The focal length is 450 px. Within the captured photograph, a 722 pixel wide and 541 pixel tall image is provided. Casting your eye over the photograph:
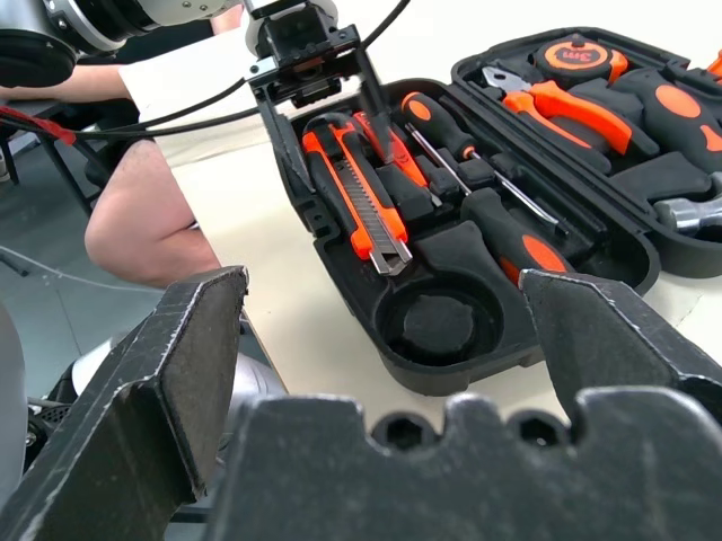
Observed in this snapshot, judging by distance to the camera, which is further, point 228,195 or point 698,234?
point 228,195

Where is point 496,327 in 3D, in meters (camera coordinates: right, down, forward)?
(0.065, 0.026, 0.202)

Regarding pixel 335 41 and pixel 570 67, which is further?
pixel 570 67

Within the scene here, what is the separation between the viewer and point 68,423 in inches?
2.26

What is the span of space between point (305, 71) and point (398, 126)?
3.52 inches

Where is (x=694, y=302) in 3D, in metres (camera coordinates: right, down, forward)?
(0.163, 0.016, 0.212)

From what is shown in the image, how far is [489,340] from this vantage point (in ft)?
0.658

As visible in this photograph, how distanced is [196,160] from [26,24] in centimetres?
13.9

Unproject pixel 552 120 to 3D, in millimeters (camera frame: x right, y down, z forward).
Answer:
(135, -103, 302)

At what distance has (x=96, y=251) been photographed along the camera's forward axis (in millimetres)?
814

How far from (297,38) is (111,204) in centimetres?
68.8

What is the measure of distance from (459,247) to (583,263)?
0.216 ft

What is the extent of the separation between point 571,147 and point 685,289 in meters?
0.102

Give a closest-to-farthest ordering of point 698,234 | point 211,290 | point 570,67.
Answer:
point 211,290
point 698,234
point 570,67

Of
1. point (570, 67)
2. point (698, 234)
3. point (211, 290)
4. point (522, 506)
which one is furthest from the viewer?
point (570, 67)

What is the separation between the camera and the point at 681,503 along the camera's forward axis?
43 millimetres

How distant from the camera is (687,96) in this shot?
0.283m

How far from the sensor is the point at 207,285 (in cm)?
8.0

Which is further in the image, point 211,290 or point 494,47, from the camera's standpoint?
point 494,47

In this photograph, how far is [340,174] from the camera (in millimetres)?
272

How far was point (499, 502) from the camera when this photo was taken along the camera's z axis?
43 mm

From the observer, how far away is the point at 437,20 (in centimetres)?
47.1

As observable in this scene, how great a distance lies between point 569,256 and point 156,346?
0.715 ft
